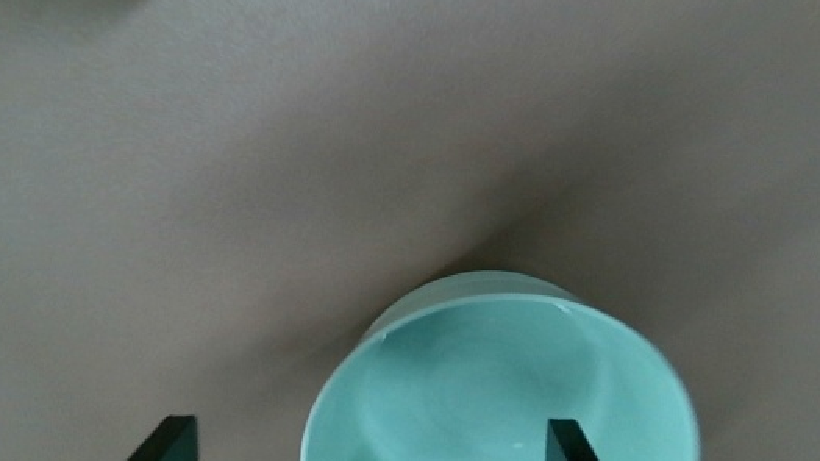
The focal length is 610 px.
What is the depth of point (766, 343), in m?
0.217
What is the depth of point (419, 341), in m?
0.212
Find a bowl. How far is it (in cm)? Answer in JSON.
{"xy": [499, 430], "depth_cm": 22.3}
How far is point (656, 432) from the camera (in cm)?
18.1
